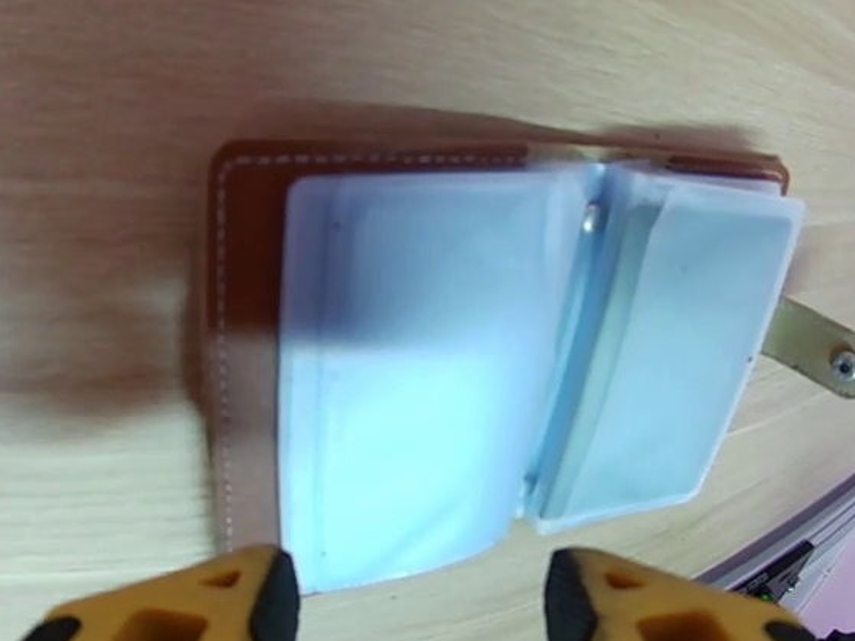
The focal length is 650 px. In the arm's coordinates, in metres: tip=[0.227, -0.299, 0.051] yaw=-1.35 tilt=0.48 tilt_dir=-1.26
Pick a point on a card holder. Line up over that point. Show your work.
Card holder: pixel (466, 363)
Going straight down, the gripper lands at: (341, 452)
Error right in the picture ≈ 0.026 m
Error up in the picture ≈ 0.014 m
Picture right, in the arm's axes = (cos(yaw), sin(yaw)) = (cos(-1.35), sin(-1.35)) = (0.219, -0.976)
Picture up, in the arm's axes = (-sin(yaw), cos(yaw)) = (0.976, 0.219)
Move = error right × picture right + error up × picture up = 0.026 × (0.219, -0.976) + 0.014 × (0.976, 0.219) = (0.019, -0.022) m
New position = tip + move = (0.227, -0.299) + (0.019, -0.022) = (0.246, -0.321) m
Length of the move = √(0.019² + (-0.022)²) = 0.029 m
Lined up to begin with (within 0.02 m)? 0.029 ≥ 0.02, so no
